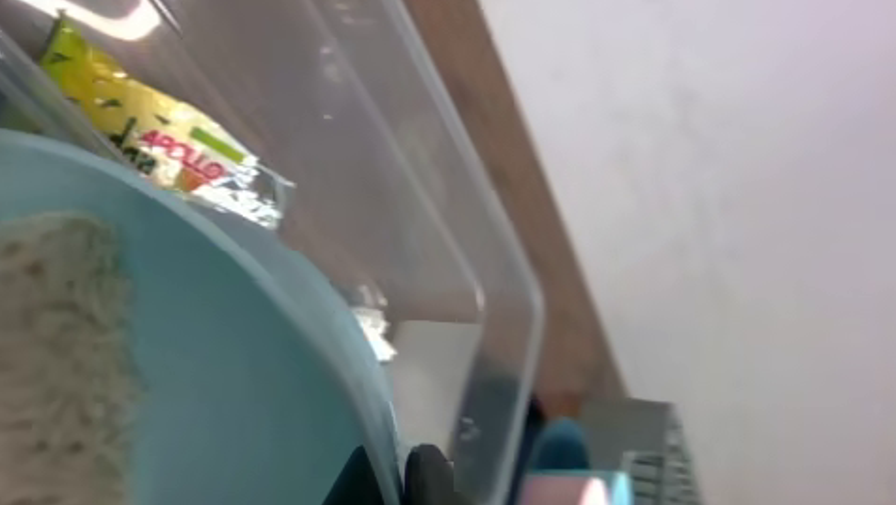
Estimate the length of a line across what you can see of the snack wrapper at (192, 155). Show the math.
Real span ~ 12.2 cm
Opposite edges: (44, 56), (281, 216)
Span in the image = sqrt((281 - 44)**2 + (216 - 56)**2) = 286 px
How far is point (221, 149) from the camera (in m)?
0.243
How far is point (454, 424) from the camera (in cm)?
31.3
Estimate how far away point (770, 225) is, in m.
0.590
